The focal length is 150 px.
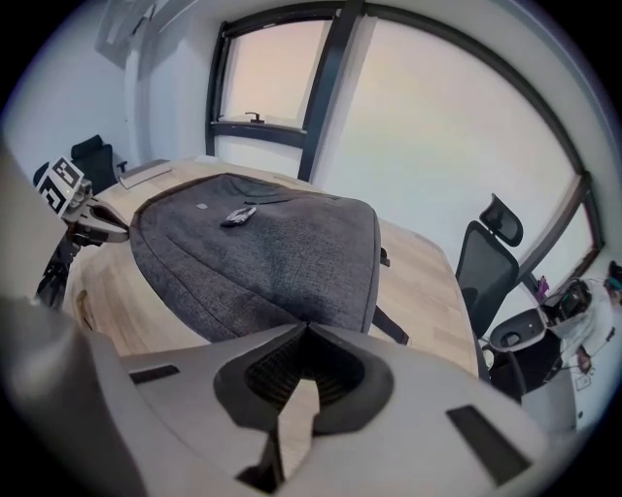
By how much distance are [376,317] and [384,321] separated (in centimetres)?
1.5

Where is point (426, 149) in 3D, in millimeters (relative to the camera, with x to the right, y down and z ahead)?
(557, -485, 512)

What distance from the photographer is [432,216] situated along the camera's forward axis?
664mm

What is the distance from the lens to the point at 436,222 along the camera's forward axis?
26.30 inches

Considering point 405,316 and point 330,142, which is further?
point 330,142

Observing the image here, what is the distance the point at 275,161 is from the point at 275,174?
0.367 metres

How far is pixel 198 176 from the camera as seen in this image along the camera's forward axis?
44.2 cm

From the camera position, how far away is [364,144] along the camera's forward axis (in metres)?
0.629

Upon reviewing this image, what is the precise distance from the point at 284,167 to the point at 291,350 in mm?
981

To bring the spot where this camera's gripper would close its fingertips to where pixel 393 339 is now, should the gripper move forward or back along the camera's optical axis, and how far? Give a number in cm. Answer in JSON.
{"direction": "forward", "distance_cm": 7.8}

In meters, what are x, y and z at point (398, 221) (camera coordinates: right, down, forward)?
(0.521, -0.170, 0.776)

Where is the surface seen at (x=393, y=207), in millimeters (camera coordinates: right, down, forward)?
(469, -246, 747)

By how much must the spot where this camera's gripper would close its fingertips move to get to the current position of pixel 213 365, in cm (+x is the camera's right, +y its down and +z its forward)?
(-3.4, -0.4, -6.0)

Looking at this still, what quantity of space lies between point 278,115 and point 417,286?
1.081 meters

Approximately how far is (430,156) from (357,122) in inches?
15.60

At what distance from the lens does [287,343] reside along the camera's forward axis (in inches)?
3.22

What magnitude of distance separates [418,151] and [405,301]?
729 millimetres

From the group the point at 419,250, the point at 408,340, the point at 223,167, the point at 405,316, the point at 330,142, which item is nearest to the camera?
the point at 408,340

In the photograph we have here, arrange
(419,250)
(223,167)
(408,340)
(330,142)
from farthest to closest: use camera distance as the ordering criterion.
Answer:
(330,142) > (223,167) > (419,250) > (408,340)

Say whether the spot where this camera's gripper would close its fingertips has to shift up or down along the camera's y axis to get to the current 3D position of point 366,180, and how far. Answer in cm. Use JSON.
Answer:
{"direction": "up", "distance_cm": 44.1}

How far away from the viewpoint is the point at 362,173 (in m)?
0.721

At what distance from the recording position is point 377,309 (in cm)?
22.0

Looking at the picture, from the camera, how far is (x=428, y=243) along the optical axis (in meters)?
0.457

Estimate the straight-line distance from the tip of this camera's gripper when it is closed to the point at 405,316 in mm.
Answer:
220

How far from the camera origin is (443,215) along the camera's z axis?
0.630 m

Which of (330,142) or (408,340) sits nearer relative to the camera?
(408,340)
